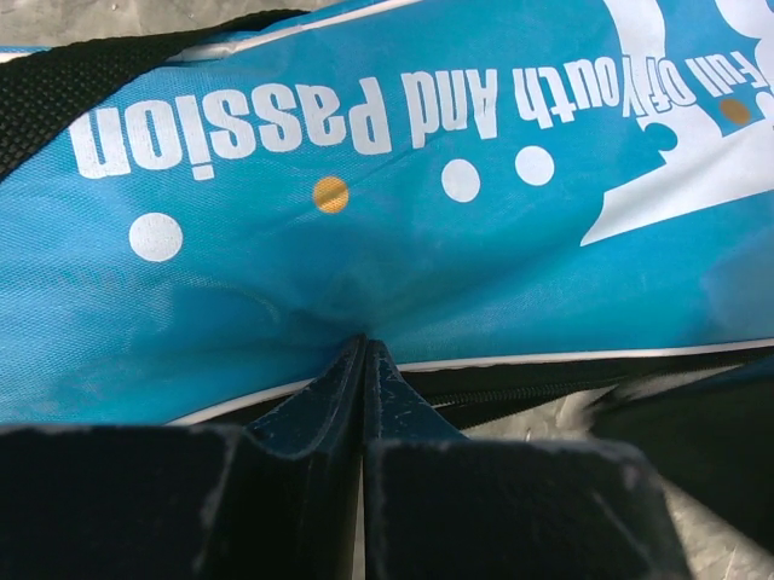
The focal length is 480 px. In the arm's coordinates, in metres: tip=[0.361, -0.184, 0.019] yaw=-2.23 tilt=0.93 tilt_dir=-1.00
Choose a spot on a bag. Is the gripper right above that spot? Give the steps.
Bag: pixel (517, 192)
Where the gripper would land: (366, 349)
Offset right in the image ≈ 0.051 m
Offset up in the image ≈ 0.052 m
Image right, in the arm's axes = (cos(yaw), sin(yaw)) = (cos(-2.23), sin(-2.23)) = (-0.612, -0.790)
Image up, in the arm's axes = (-sin(yaw), cos(yaw)) = (0.790, -0.612)
Move = offset right · image right + offset up · image up = 0.051 · (-0.612, -0.790) + 0.052 · (0.790, -0.612) = (0.010, -0.072) m
New position = tip + move = (0.361, -0.184) + (0.010, -0.072) = (0.371, -0.256) m
Length of the move = √(0.010² + (-0.072)²) = 0.073 m
Lined up (within 0.02 m)? 0.073 ≥ 0.02, so no
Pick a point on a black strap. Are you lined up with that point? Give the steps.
Black strap: pixel (50, 87)
Where the gripper would land: (366, 349)
Offset right in the image ≈ -0.085 m
Offset up in the image ≈ 0.070 m
Image right, in the arm's axes = (cos(yaw), sin(yaw)) = (cos(-2.23), sin(-2.23)) = (-0.612, -0.790)
Image up, in the arm's axes = (-sin(yaw), cos(yaw)) = (0.790, -0.612)
Move = offset right · image right + offset up · image up = -0.085 · (-0.612, -0.790) + 0.070 · (0.790, -0.612) = (0.107, 0.024) m
New position = tip + move = (0.361, -0.184) + (0.107, 0.024) = (0.468, -0.160) m
Length of the move = √(0.107² + 0.024²) = 0.110 m
Lined up (within 0.02 m)? 0.110 ≥ 0.02, so no
